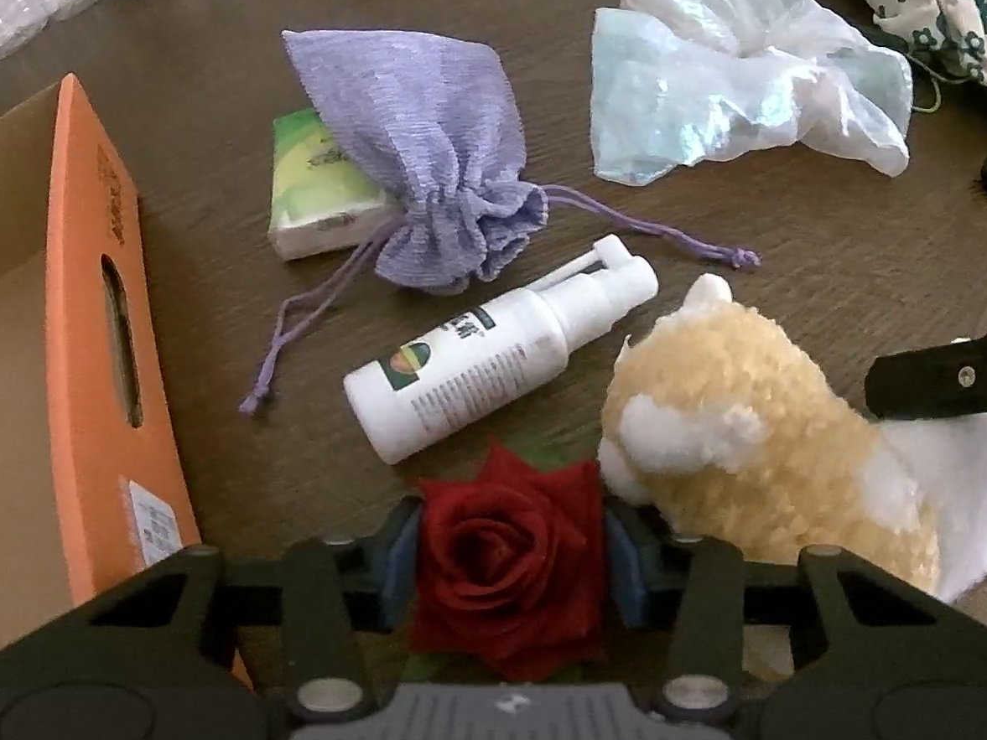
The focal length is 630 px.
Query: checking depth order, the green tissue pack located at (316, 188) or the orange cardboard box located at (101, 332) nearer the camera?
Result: the orange cardboard box
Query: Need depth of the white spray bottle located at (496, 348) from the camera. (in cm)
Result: roughly 17.0 centimetres
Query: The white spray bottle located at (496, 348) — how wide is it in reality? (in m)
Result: roughly 0.028 metres
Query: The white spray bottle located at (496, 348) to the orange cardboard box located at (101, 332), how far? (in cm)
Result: roughly 11.4 centimetres
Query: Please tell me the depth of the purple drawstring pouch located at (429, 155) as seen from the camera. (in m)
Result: roughly 0.194 metres
